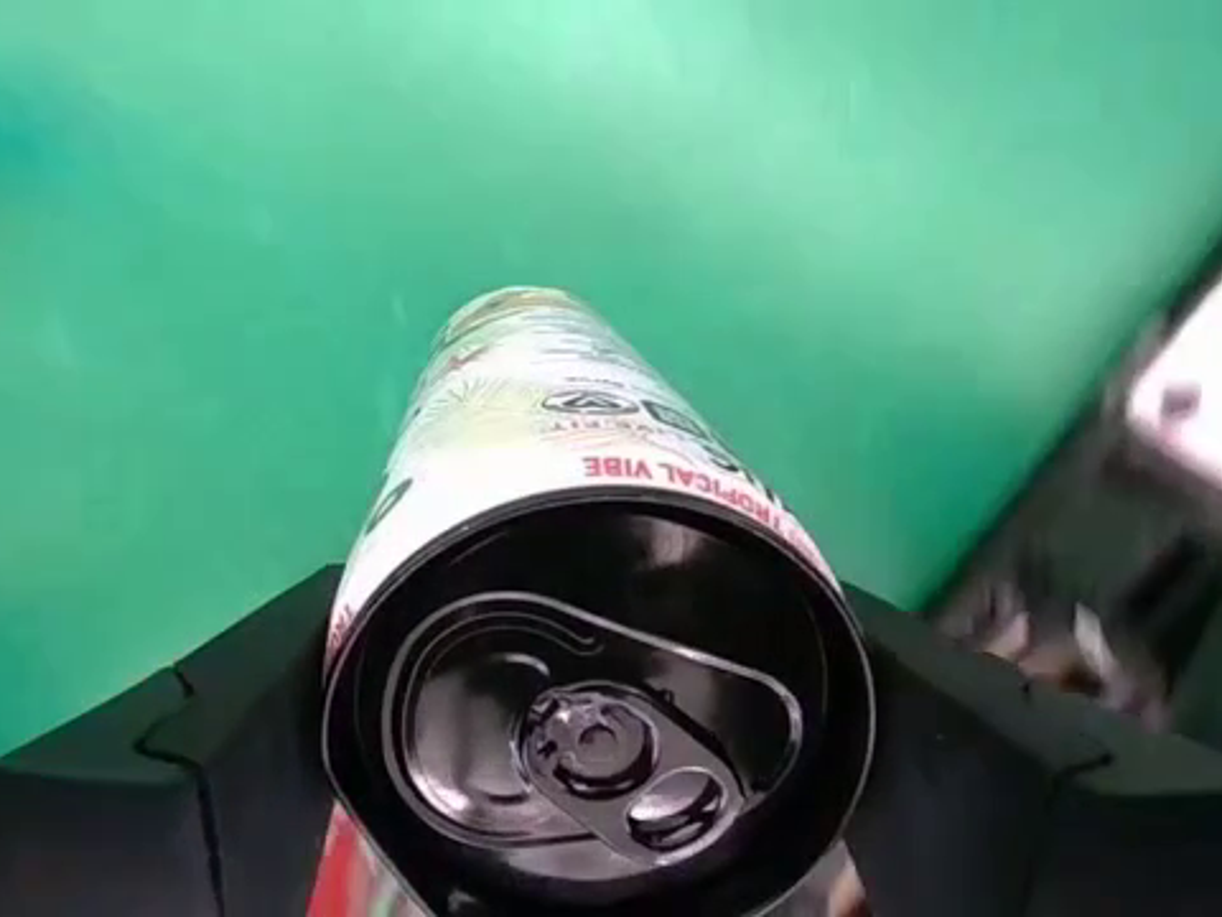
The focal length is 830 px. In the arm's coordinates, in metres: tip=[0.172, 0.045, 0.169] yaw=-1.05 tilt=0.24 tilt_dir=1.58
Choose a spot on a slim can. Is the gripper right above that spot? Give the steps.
Slim can: pixel (591, 599)
Going straight down, the gripper lands at: (576, 603)
Gap right in the picture: about 0.004 m
Gap up in the picture: about 0.014 m
Picture right, in the arm's axes = (cos(yaw), sin(yaw)) = (cos(-1.05), sin(-1.05)) = (0.498, -0.867)
Picture up, in the arm's axes = (-sin(yaw), cos(yaw)) = (0.867, 0.498)
Move = gap right * picture right + gap up * picture up = 0.004 * (0.498, -0.867) + 0.014 * (0.867, 0.498) = (0.014, 0.004) m
New position = tip + move = (0.172, 0.045) + (0.014, 0.004) = (0.186, 0.049) m
Length of the move = sqrt(0.014^2 + 0.004^2) = 0.015 m
Lined up (within 0.02 m)? 0.015 < 0.02, so yes
